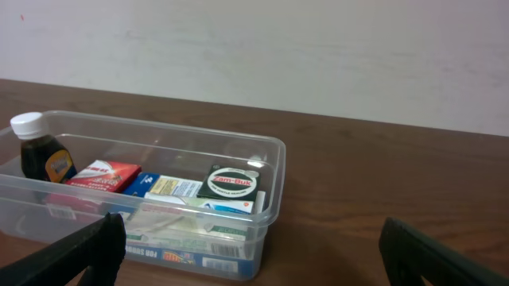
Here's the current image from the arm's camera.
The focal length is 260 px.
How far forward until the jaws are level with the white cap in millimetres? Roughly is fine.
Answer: 193 millimeters.
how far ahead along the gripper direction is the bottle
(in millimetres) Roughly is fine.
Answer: 193 millimeters.
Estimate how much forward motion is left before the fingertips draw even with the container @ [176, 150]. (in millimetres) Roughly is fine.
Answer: 234 millimeters.
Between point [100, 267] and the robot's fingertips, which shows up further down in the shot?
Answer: Point [100, 267].
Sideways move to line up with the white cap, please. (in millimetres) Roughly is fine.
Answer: Left 250 millimeters.
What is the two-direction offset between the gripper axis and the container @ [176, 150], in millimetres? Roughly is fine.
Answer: Left 102 millimeters, down 82 millimeters.
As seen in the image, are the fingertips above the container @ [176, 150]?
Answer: No.
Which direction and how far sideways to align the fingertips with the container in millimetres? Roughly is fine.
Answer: Left 102 millimeters.
